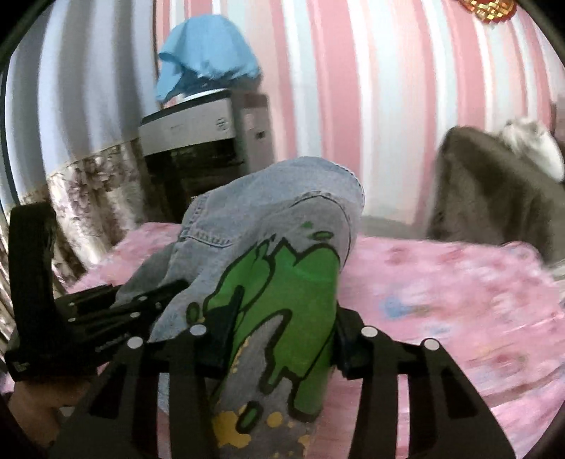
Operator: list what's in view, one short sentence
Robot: A black gripper, a bundled denim-like fabric with a printed pattern, a pink patterned bed or table cover, a dark boxy item with a blue cloth on top, a curtain and a striped wall.
Operator: How far into the scene is the pink striped wall near (353, 88), counting from the camera? (Unit: cm)
Robot: 59.1cm, roughly.
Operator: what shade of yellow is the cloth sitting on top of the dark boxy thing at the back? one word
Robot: Blue
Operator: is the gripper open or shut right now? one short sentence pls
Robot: It's closed around a bundled piece of fabric.
Operator: What's the length of the vector from the blue cloth near (204, 67) to the pink striped wall near (353, 88)? (Unit: cm)
Robot: I'd say 48.0cm.
